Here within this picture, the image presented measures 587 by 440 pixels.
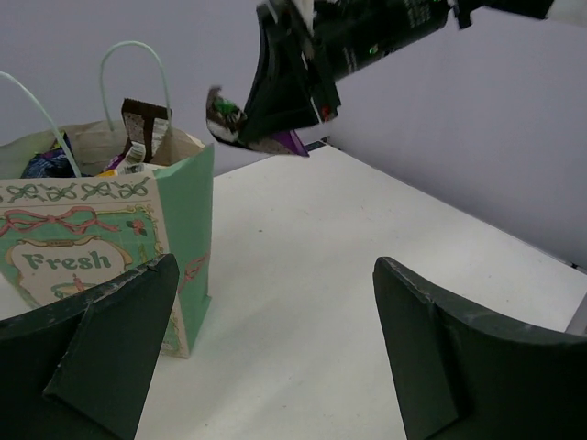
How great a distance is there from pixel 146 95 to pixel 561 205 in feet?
2.68

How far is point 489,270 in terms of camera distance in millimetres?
647

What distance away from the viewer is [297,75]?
29.8cm

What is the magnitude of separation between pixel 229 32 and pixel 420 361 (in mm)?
741

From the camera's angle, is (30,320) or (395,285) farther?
(395,285)

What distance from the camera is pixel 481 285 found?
618mm

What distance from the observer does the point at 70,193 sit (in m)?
0.34

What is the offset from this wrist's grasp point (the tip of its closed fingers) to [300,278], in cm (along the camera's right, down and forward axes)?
(2.9, 7.5, 45.7)

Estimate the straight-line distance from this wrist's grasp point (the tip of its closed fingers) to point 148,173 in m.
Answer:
0.24

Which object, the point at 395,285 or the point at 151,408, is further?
the point at 151,408

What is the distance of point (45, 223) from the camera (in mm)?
351

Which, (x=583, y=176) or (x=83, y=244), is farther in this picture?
(x=583, y=176)

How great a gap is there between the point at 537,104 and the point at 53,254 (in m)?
0.81

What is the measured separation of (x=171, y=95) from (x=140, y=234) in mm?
407

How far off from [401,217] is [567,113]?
0.34 metres

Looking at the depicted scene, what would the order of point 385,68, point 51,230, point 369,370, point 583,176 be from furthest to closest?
point 385,68 → point 583,176 → point 369,370 → point 51,230

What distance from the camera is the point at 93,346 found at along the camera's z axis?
0.09 m

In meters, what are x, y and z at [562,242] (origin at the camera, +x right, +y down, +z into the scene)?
(0.556, 0.038, 0.716)

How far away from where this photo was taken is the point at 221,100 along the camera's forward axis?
1.081 ft

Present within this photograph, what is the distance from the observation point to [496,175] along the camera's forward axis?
762mm

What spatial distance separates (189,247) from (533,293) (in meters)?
0.58

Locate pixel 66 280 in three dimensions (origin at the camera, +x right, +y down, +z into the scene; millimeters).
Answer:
(-246, 64, 399)

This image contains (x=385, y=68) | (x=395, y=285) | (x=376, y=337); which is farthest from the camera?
(x=385, y=68)

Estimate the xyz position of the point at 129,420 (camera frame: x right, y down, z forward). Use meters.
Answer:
(-0.047, 0.059, 0.108)

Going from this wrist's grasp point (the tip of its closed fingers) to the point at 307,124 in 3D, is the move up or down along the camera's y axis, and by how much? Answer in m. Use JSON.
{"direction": "up", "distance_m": 0.112}

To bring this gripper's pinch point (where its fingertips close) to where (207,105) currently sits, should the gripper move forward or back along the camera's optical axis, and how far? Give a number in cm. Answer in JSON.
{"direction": "forward", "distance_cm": 17.7}

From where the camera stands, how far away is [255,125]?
1.124 feet
